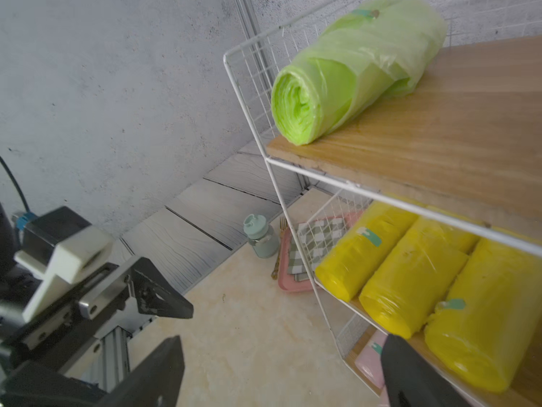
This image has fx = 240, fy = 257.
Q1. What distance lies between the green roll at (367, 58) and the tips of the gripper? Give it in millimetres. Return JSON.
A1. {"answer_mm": 150}

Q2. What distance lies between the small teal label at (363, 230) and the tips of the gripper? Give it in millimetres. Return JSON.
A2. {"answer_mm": 188}

